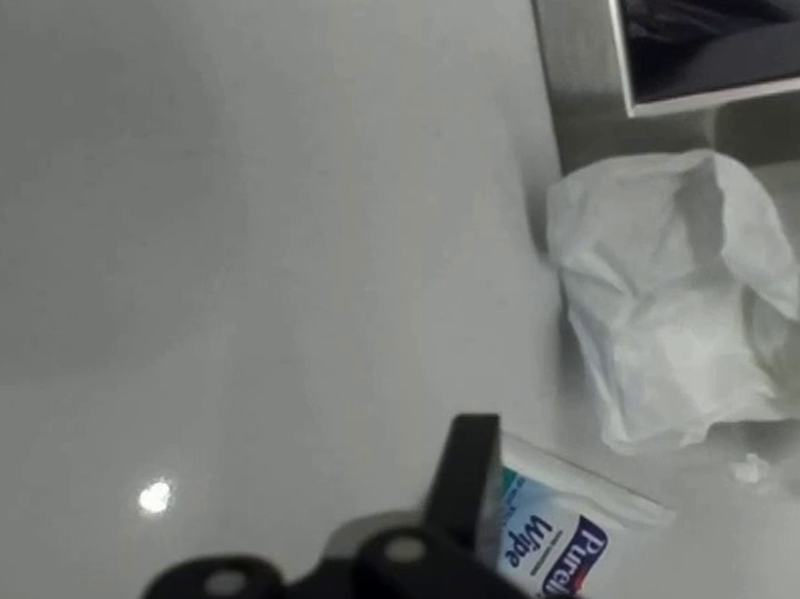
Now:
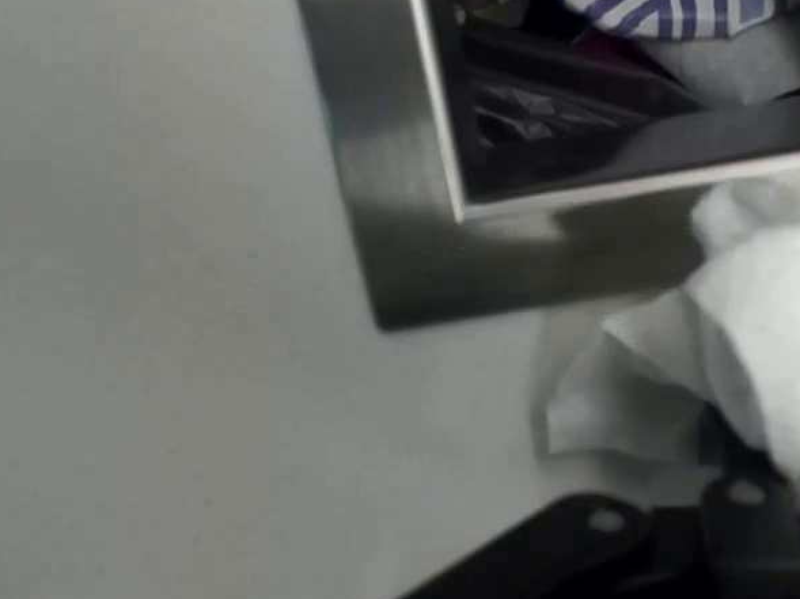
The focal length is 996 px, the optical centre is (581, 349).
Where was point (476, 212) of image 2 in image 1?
[640, 110]
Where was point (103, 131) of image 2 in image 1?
[387, 55]
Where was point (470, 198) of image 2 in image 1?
[636, 100]
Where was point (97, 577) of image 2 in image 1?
[367, 372]
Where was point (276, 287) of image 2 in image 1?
[499, 165]
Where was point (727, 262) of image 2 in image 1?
out of view
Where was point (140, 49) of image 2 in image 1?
out of view
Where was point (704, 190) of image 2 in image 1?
out of view
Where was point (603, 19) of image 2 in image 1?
out of view
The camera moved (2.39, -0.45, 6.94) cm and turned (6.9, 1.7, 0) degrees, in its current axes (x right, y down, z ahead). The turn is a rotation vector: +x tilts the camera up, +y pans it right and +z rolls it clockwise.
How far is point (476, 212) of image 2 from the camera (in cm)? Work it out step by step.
Match in image 1: (640, 110)
Lens distortion: small
With the camera's turn undone = (640, 110) rotated by (-6.9, -1.7, 0) degrees = (609, 234)
Parallax in x = 609 - 476 = 133 px
Pixels from centre = 609 - 581 = 28 px
Depth = (focal length * move right - pixels from centre * move ahead) / parallax = (996 * 2.39 - 28 * 6.94) / 133 = (2380.44 - 194.32) / 133 = 2186.12 / 133 = 16.4 cm
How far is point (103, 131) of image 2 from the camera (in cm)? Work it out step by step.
Match in image 1: (387, 55)
Lens distortion: small
With the camera's turn undone = (387, 55) rotated by (-6.9, -1.7, 0) degrees = (362, 180)
Parallax in x = 362 - 103 = 259 px
Pixels from centre = 362 - 581 = -219 px
Depth = (focal length * move right - pixels from centre * move ahead) / parallax = (996 * 2.39 - (-219) * 6.94) / 259 = (2380.44 - (-1519.86)) / 259 = 3900.3 / 259 = 15.1 cm
